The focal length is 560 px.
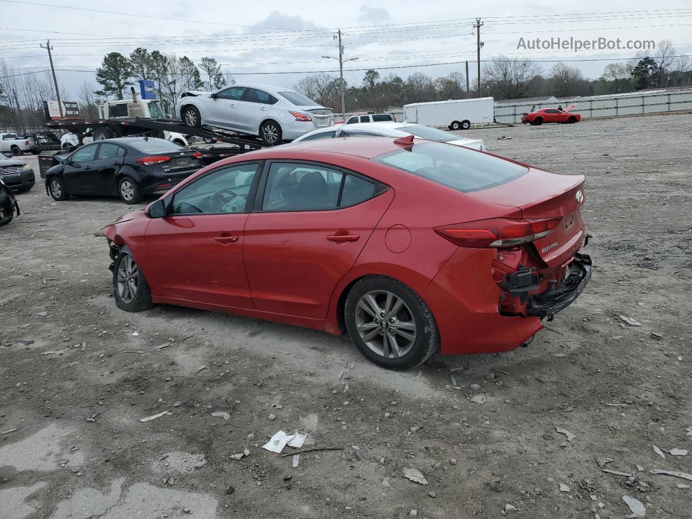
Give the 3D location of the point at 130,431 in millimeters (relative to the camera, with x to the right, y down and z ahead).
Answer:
(-1390, 1109, 3590)

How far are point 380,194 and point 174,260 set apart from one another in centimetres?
226

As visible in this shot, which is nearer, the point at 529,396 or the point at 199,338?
the point at 529,396

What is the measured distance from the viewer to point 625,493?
8.94 feet

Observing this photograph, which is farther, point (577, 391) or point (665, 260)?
point (665, 260)

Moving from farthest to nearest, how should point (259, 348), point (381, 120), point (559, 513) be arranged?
point (381, 120), point (259, 348), point (559, 513)

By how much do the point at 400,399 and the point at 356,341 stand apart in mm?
624

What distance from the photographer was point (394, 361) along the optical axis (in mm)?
3988

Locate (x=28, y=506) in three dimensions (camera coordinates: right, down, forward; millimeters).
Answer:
(-1668, 1299, 2928)

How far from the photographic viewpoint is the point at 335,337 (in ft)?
15.9

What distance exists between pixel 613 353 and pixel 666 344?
44cm

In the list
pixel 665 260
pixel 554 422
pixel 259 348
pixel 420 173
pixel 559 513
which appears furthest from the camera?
pixel 665 260

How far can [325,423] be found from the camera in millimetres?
3527

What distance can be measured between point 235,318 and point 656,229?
5.65m

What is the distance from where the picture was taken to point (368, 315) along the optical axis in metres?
4.09

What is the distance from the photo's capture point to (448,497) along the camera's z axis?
2.80m

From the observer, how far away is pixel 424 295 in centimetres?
364

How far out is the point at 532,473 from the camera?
2922 millimetres

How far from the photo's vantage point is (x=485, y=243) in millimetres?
3424

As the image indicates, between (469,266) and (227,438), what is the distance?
6.03 ft

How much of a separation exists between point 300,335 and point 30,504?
2.43m

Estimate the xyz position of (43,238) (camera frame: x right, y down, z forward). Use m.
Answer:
(-5.40, -0.37, 9.96)

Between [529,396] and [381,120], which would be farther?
[381,120]
